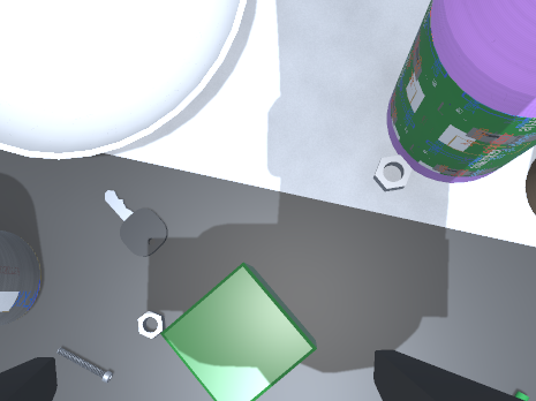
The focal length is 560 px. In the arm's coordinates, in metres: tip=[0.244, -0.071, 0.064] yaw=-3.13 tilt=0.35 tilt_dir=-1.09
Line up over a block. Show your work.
Block: pixel (239, 340)
Going straight down, the gripper lands at: (252, 339)
Error right in the image ≈ -0.006 m
Error up in the image ≈ 0.000 m
Image right, in the arm's axes = (cos(yaw), sin(yaw)) = (cos(-3.13), sin(-3.13)) = (-1.000, -0.012)
Image up, in the arm's axes = (-sin(yaw), cos(yaw)) = (0.012, -1.000)
Move = error right × image right + error up × image up = -0.006 × (-1.000, -0.012) + 0.000 × (0.012, -1.000) = (0.006, 0.000) m
Target = tip + move = (0.244, -0.071) + (0.006, 0.000) = (0.250, -0.071) m
Distance to move = √(0.006² + 0.000²) = 0.006 m
Already lined up (within 0.02 m)? 0.006 < 0.02, so yes
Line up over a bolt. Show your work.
Bolt: pixel (85, 364)
Going straight down, the gripper lands at: (252, 339)
Error right in the image ≈ -0.095 m
Error up in the image ≈ -0.016 m
Image right, in the arm's axes = (cos(yaw), sin(yaw)) = (cos(-3.13), sin(-3.13)) = (-1.000, -0.012)
Image up, in the arm's axes = (-sin(yaw), cos(yaw)) = (0.012, -1.000)
Move = error right × image right + error up × image up = -0.095 × (-1.000, -0.012) + (-0.016) × (0.012, -1.000) = (0.095, 0.017) m
Target = tip + move = (0.244, -0.071) + (0.095, 0.017) = (0.339, -0.054) m
Distance to move = √(0.095² + 0.017²) = 0.097 m
Already lined up (within 0.02 m)? 0.097 ≥ 0.02, so no
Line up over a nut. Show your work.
Nut: pixel (144, 327)
Going straight down, the gripper lands at: (252, 339)
Error right in the image ≈ -0.063 m
Error up in the image ≈ 0.004 m
Image right, in the arm's axes = (cos(yaw), sin(yaw)) = (cos(-3.13), sin(-3.13)) = (-1.000, -0.012)
Image up, in the arm's axes = (-sin(yaw), cos(yaw)) = (0.012, -1.000)
Move = error right × image right + error up × image up = -0.063 × (-1.000, -0.012) + 0.004 × (0.012, -1.000) = (0.063, -0.003) m
Target = tip + move = (0.244, -0.071) + (0.063, -0.003) = (0.307, -0.074) m
Distance to move = √(0.063² + (-0.003)²) = 0.063 m
Already lined up (within 0.02 m)? 0.063 ≥ 0.02, so no
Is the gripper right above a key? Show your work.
Key: pixel (138, 227)
Going straight down, the gripper lands at: (252, 339)
Error right in the image ≈ -0.065 m
Error up in the image ≈ 0.058 m
Image right, in the arm's axes = (cos(yaw), sin(yaw)) = (cos(-3.13), sin(-3.13)) = (-1.000, -0.012)
Image up, in the arm's axes = (-sin(yaw), cos(yaw)) = (0.012, -1.000)
Move = error right × image right + error up × image up = -0.065 × (-1.000, -0.012) + 0.058 × (0.012, -1.000) = (0.066, -0.057) m
Target = tip + move = (0.244, -0.071) + (0.066, -0.057) = (0.310, -0.128) m
Distance to move = √(0.066² + (-0.057)²) = 0.087 m
Lined up (within 0.02 m)? 0.087 ≥ 0.02, so no
